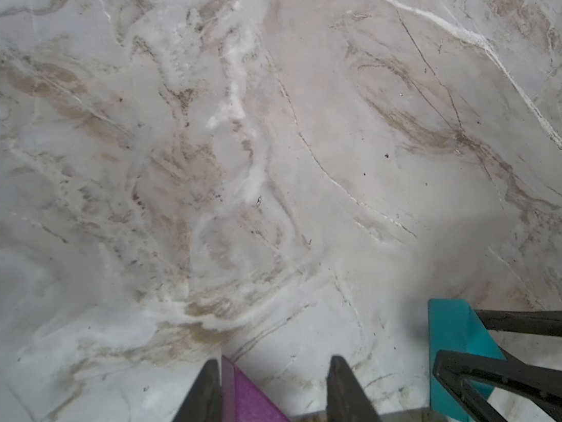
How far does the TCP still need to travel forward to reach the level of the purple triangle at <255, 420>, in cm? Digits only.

2.3

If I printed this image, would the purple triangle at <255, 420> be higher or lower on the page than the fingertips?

lower

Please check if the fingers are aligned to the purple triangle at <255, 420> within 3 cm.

no

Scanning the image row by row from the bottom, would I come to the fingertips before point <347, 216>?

yes

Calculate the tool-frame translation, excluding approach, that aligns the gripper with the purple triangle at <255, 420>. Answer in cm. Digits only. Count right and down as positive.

-0.8, 5.9

